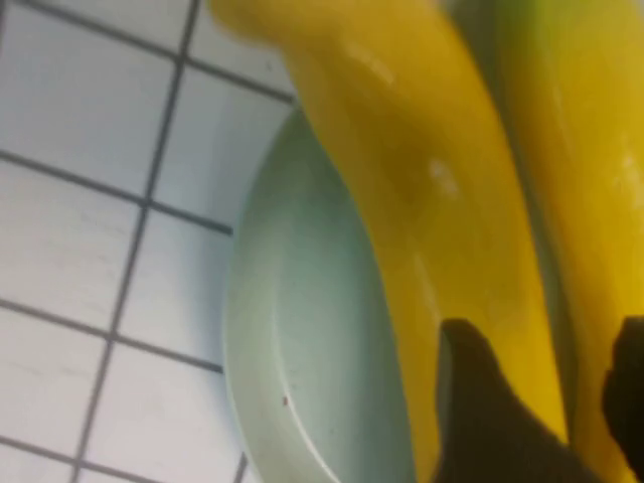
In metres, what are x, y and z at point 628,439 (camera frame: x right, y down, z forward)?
(0.059, 0.036, 0.113)

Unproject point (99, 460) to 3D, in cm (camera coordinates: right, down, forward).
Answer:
(-6.5, 6.5, 18.6)

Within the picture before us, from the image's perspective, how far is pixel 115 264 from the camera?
178mm

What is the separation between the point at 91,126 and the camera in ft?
0.563

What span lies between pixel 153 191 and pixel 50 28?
0.051 m

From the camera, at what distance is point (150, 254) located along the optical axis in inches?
7.02

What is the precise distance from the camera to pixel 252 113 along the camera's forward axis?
17.3 centimetres

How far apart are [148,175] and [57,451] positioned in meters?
0.088

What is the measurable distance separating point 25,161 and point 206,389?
84 mm

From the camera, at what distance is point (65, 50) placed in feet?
0.550

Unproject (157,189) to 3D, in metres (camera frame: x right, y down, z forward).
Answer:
(-0.045, -0.017, 0.176)

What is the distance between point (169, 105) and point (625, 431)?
5.39 inches

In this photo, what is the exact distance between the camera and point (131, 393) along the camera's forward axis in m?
0.184

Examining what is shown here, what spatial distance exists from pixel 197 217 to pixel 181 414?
0.198 feet

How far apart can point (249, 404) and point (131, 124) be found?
0.286ft

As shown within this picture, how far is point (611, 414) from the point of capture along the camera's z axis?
120 millimetres

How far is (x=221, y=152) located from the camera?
0.174 metres

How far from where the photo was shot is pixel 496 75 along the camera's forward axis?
0.165 m
